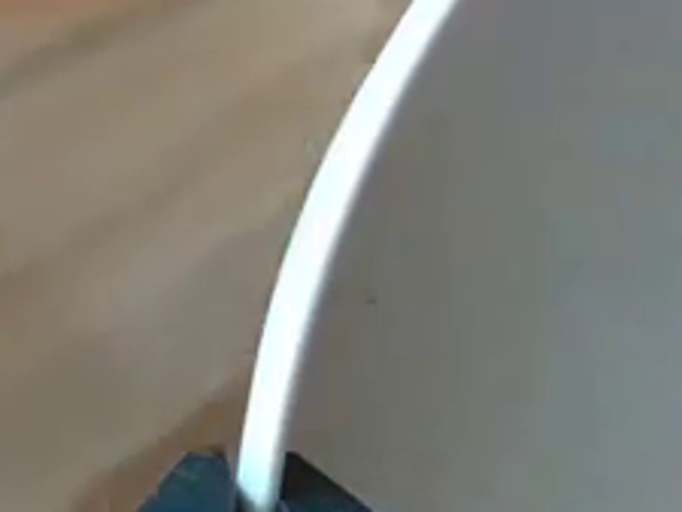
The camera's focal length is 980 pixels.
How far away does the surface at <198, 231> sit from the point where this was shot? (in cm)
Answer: 34.2 cm.
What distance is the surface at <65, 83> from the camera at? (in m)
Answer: 0.323 m.
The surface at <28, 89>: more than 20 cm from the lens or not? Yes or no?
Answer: Yes.
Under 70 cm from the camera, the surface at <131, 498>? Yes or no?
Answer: Yes.
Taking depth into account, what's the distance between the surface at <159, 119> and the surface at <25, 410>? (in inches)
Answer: 4.4 in.
